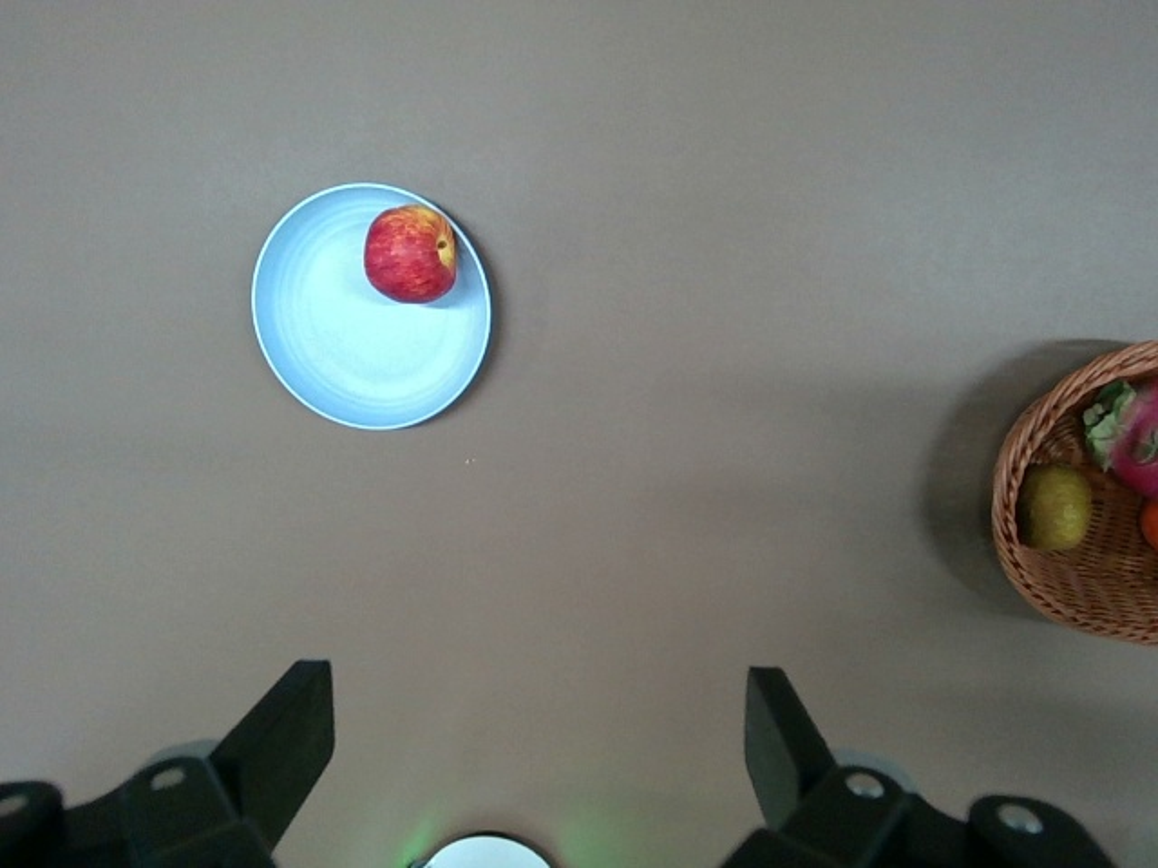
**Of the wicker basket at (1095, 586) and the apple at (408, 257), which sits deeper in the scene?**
wicker basket

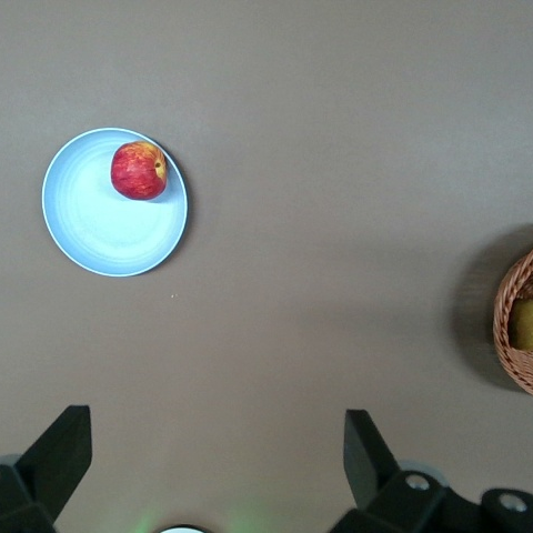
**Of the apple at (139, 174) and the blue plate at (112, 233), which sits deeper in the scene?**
blue plate

